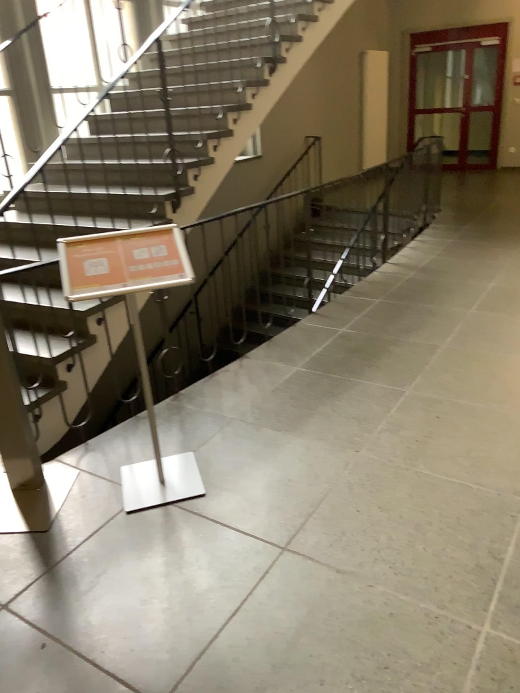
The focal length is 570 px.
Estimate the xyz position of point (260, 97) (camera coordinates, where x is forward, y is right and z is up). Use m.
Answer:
(4.58, 0.01, 1.93)

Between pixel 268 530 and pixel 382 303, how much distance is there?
259cm

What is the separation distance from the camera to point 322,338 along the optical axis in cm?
382

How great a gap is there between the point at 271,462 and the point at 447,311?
7.12 feet

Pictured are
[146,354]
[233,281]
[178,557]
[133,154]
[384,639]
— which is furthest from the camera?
[133,154]

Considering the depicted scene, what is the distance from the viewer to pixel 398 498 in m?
2.28

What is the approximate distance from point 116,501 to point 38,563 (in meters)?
0.39

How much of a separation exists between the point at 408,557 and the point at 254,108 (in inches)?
145

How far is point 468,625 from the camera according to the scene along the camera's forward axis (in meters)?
1.70

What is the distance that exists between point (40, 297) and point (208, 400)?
3.34 feet

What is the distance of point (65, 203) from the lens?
4.26 m

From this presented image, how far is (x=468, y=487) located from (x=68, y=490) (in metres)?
1.67

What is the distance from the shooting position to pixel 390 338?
3.75 m

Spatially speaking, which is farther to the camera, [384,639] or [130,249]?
[130,249]

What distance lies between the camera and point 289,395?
3127 mm

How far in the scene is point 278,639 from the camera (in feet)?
5.64

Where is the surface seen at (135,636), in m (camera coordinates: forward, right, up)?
(1.76, -0.38, -0.91)

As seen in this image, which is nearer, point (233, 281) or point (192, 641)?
point (192, 641)

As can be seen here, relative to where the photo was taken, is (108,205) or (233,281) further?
(108,205)

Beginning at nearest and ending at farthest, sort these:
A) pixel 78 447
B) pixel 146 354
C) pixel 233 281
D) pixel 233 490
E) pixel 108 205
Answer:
pixel 233 490, pixel 78 447, pixel 146 354, pixel 233 281, pixel 108 205

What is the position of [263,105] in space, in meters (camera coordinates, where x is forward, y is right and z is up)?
(4.65, 0.03, 1.89)

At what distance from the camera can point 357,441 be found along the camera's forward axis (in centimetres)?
268

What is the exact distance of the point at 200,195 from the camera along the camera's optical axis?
162 inches
